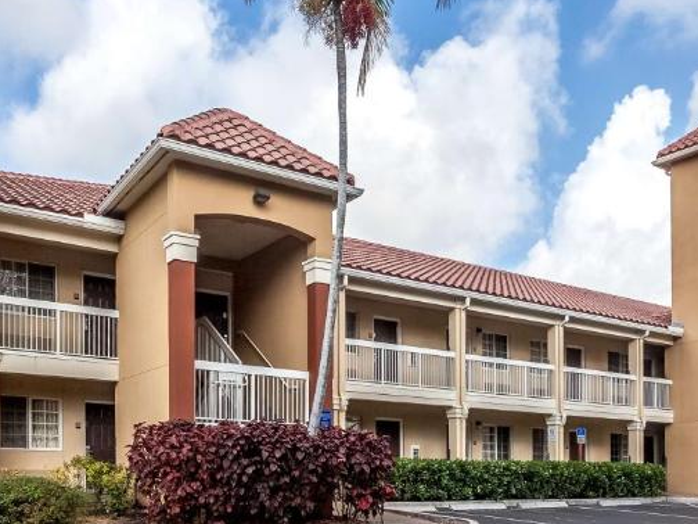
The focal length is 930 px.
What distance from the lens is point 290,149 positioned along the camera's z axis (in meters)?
18.7

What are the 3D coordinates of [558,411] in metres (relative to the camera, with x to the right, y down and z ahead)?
(5.93, 4.18, 26.30)

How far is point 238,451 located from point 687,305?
19817 millimetres

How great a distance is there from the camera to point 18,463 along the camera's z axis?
19503mm

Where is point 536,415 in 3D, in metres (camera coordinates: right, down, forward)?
(5.50, 4.45, 27.27)

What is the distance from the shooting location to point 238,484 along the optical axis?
13.8 m

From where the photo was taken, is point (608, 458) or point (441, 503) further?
point (608, 458)

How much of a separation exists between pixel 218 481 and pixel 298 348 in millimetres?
5488

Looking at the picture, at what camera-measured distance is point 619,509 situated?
2378 cm

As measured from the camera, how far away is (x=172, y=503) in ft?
44.9

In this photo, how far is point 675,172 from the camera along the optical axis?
97.2 ft

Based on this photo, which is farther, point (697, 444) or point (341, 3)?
point (697, 444)

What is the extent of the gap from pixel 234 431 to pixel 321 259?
521 cm

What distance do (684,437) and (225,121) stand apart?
61.8 ft

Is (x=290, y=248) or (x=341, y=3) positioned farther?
(x=290, y=248)

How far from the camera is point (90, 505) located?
1491cm

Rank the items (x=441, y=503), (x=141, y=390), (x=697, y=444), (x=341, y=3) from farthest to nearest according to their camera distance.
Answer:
(x=697, y=444)
(x=441, y=503)
(x=141, y=390)
(x=341, y=3)

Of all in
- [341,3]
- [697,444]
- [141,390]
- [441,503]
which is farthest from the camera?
[697,444]

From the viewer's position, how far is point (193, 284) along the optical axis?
54.7 ft

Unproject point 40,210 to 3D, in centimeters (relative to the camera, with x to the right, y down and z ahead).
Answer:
(-620, -106, 1879)

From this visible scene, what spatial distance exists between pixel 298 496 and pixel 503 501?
10228 millimetres

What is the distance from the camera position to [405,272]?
23928mm

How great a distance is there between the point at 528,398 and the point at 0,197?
14.8 meters
